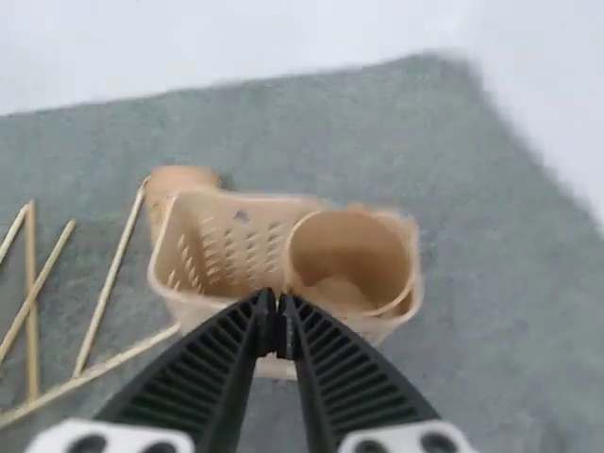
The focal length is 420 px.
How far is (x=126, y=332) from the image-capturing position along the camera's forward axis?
14.17 inches

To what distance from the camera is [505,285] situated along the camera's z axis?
1.401 feet

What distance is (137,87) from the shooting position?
507mm

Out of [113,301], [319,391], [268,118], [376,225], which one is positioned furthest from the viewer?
[268,118]

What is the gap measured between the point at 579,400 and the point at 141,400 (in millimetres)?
413

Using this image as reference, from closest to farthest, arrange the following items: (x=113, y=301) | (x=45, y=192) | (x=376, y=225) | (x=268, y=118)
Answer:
1. (x=376, y=225)
2. (x=113, y=301)
3. (x=45, y=192)
4. (x=268, y=118)

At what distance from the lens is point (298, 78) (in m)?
0.572

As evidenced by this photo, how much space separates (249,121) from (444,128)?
9.73 inches

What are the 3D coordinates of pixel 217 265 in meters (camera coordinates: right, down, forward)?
(-0.072, 0.029, 0.325)

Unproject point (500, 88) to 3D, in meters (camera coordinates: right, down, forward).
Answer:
(0.258, -0.189, 0.582)

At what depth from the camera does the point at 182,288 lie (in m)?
0.279

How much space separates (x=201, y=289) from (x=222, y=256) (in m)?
0.032

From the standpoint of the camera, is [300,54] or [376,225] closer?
[376,225]

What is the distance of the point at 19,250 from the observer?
390mm

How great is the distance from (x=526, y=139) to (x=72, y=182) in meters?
0.539

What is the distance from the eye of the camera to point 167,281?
247 millimetres

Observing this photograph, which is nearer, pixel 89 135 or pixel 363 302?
pixel 363 302

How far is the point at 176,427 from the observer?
0.259ft

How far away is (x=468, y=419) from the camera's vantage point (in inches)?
13.94

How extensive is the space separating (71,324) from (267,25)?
38.1 centimetres

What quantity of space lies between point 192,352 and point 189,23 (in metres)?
0.460

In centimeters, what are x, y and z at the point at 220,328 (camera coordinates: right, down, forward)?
(-2.3, 2.6, 10.8)
